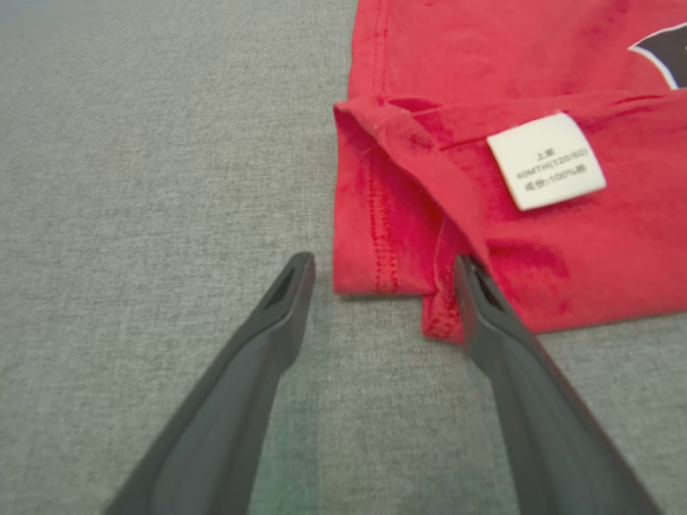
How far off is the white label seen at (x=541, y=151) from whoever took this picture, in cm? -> 10.7 centimeters.
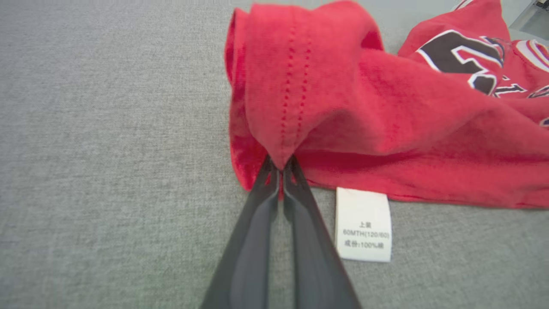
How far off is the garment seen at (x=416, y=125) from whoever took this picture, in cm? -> 8.7 centimeters.
